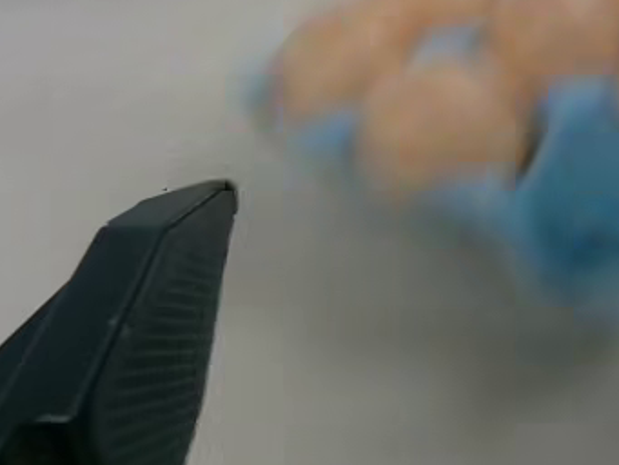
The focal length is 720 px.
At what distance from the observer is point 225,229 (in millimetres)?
101

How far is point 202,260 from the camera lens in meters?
0.090

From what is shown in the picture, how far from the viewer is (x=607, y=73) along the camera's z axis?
0.169 meters

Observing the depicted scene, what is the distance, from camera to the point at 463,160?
162mm

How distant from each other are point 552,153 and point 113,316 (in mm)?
120

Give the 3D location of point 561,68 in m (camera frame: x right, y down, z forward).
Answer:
(0.063, -0.041, 0.172)

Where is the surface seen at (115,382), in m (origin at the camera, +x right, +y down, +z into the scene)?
(-0.017, 0.013, 0.066)

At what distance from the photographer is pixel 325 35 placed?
204mm

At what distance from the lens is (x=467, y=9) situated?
0.203 meters

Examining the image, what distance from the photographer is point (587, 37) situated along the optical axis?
175 millimetres

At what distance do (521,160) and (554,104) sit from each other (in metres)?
0.016

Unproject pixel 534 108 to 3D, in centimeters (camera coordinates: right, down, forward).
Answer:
(5.5, -3.1, 17.0)

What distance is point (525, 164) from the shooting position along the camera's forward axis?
166 mm

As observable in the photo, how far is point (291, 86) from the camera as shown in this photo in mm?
200
